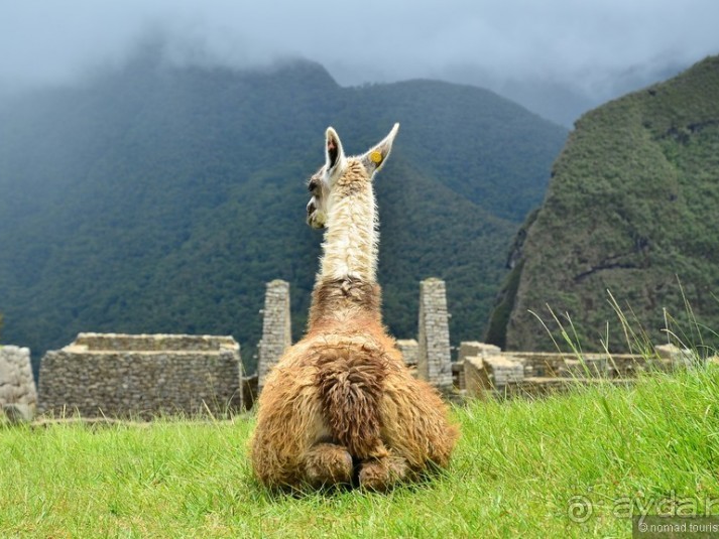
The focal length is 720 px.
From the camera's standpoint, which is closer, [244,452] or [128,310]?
[244,452]

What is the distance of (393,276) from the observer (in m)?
61.4

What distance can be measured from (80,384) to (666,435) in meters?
16.0

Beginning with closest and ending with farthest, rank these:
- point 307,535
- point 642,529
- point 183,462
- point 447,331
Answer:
1. point 642,529
2. point 307,535
3. point 183,462
4. point 447,331

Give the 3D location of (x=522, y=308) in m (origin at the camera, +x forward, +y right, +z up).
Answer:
(62.01, 13.98, -3.37)

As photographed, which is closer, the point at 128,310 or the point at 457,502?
the point at 457,502

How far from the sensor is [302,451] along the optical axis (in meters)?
4.05

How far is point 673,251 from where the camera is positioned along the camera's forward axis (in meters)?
68.9

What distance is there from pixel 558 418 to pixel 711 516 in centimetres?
219

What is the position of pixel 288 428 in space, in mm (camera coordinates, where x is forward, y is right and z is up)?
(4093, -402, -907)

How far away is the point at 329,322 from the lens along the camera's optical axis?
192 inches

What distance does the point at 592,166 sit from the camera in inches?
3133

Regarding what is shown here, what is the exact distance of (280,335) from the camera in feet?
58.2

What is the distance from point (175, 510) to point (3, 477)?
78.3 inches

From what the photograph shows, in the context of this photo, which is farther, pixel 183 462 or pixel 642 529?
pixel 183 462

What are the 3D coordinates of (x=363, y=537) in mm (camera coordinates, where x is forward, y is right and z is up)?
(3103, 17, -1155)

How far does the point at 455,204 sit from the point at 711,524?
2827 inches

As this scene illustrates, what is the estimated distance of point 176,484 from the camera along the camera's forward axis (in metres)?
4.72

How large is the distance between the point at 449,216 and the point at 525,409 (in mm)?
66348

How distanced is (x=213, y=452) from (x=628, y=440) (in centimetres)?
328

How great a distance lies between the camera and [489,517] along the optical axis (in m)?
3.13

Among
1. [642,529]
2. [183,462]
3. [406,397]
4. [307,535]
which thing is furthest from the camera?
[183,462]

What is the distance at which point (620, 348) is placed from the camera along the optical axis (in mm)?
51835
